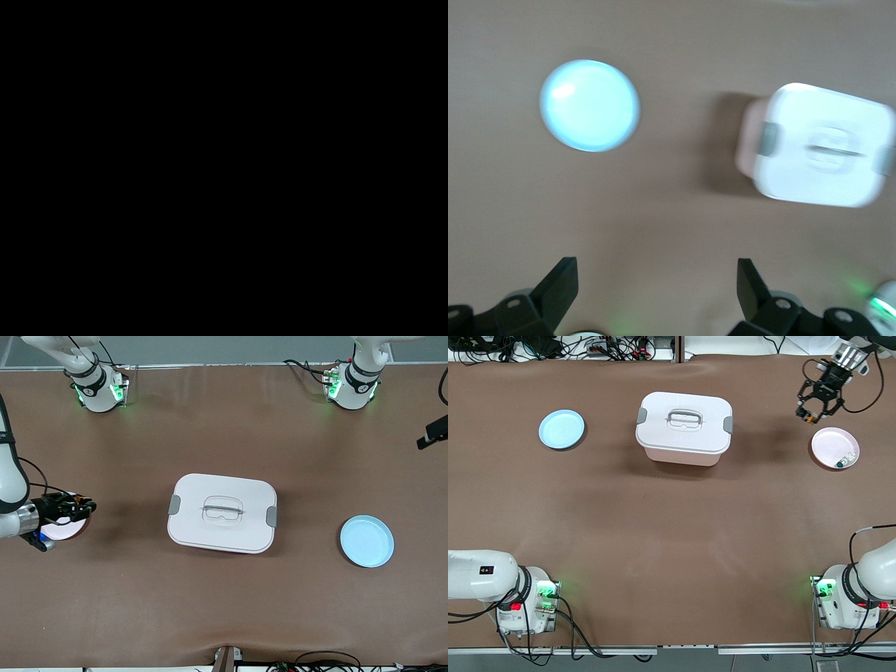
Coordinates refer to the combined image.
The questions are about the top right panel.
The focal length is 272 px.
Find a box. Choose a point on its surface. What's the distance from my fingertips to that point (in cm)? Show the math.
Where the fingertips would meet: at (657, 273), depth ≈ 16.4 cm
Box: at (818, 144), depth ≈ 56.6 cm
Forward = object depth - fingertip depth = 56.6 - 16.4 = 40.2 cm
Right of the fingertips ≈ 31.3 cm
Down from the fingertips ≈ -11.8 cm
Distance = √(forward² + right² + down²) = √(40.2² + 31.3² + (-11.8)²) = 52.3 cm
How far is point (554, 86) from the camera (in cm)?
54.6
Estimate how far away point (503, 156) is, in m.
0.558
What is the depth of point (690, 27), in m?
0.599
